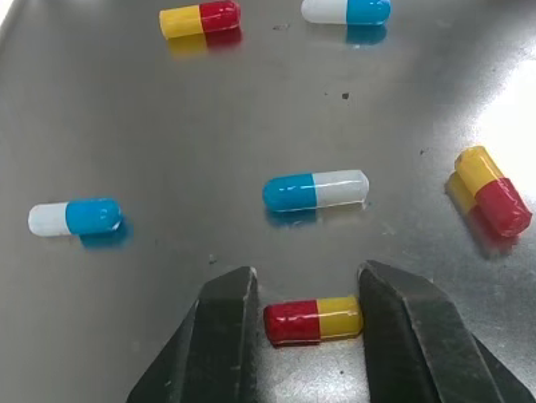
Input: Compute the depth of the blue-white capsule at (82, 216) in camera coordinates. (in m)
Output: 0.110 m.
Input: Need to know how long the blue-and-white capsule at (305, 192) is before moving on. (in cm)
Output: 2.2 cm.
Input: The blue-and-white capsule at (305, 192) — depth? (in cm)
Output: 10.9 cm.
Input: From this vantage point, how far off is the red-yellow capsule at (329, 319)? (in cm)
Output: 9.7 cm.
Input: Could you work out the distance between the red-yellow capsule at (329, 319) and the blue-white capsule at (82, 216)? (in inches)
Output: 2.2 in.
